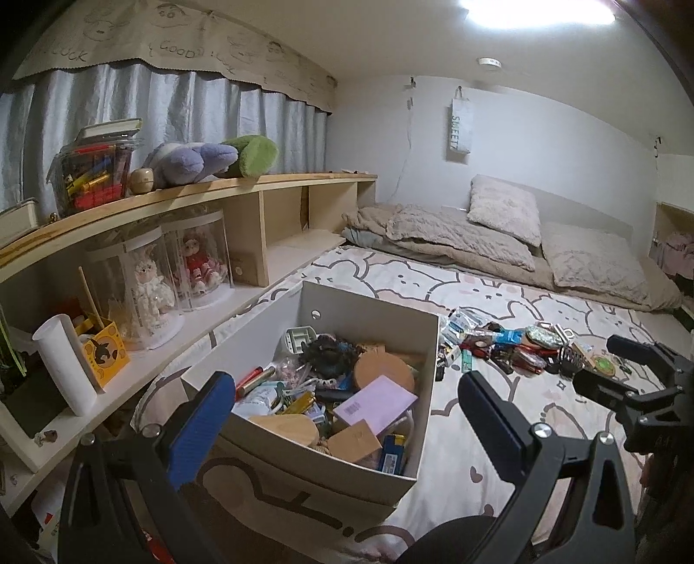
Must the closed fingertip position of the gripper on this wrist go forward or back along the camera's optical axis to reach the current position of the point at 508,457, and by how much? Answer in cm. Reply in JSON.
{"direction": "back", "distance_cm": 6.9}

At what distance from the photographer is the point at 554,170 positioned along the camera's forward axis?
38.94 inches

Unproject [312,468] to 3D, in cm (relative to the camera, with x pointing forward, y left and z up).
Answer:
(21.3, 3.0, -16.1)

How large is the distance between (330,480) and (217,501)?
0.515 ft

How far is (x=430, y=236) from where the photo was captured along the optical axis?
1.013 metres

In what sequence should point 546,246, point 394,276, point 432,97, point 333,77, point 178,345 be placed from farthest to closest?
point 333,77 > point 432,97 > point 546,246 > point 394,276 > point 178,345

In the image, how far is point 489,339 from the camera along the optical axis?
51.6cm

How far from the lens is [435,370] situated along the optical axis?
0.310 meters

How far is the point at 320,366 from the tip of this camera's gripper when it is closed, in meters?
0.283

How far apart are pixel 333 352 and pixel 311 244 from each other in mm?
713

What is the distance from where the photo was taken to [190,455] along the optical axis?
0.066m

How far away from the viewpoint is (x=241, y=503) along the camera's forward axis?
22.6 centimetres

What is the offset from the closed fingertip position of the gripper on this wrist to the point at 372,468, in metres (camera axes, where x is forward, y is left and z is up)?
(0.120, -0.032, -0.154)

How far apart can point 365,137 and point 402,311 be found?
128.9 centimetres

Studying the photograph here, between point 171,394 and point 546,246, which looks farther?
point 546,246

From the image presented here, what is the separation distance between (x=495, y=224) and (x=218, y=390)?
1.242 m

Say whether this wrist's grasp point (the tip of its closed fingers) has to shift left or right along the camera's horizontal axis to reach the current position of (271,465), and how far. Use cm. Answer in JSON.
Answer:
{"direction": "left", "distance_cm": 7.9}

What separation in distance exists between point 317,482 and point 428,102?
5.271ft

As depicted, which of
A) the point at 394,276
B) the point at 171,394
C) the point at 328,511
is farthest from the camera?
the point at 394,276

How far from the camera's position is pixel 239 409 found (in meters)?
0.313

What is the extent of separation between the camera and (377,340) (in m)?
0.488

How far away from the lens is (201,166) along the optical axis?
34.0 cm

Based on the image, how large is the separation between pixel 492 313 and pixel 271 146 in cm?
73.5

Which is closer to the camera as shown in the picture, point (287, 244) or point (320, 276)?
point (320, 276)

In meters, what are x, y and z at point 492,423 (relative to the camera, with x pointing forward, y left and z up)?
(0.075, -0.052, -0.044)

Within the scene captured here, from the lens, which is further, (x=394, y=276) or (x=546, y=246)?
(x=546, y=246)

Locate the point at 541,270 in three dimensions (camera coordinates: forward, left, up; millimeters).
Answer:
(909, -842, 117)
